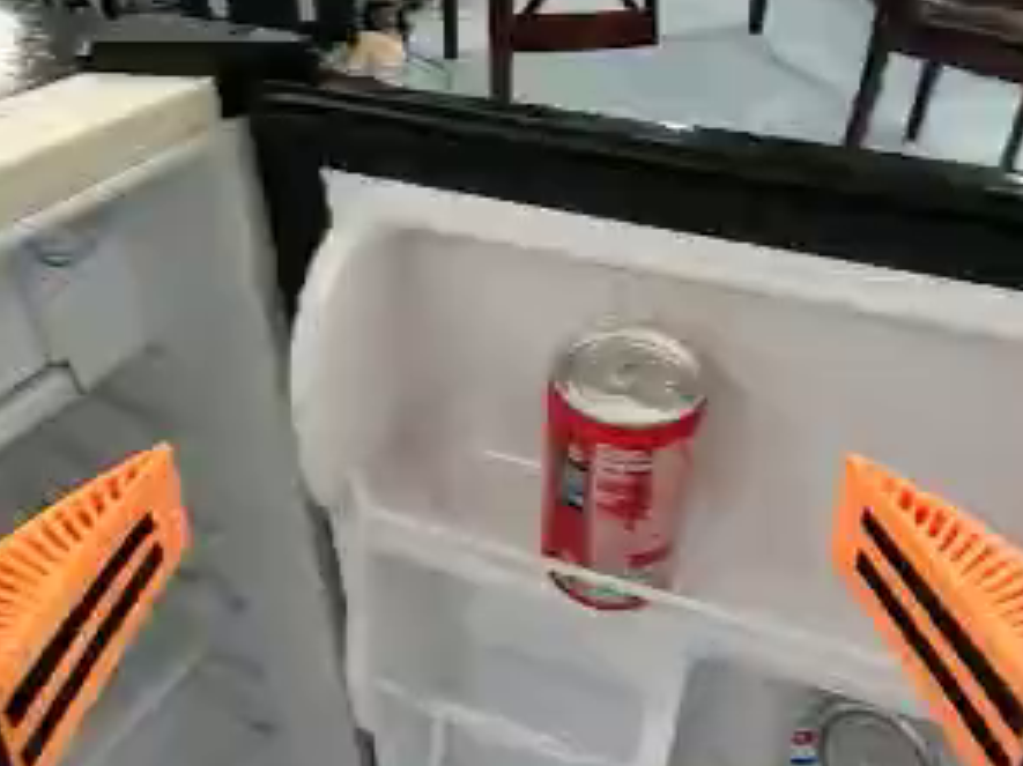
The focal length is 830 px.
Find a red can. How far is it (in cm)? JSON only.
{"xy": [629, 379], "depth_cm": 29.3}
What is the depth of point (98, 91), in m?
0.32
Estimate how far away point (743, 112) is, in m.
2.42
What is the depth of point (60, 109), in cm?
30.0
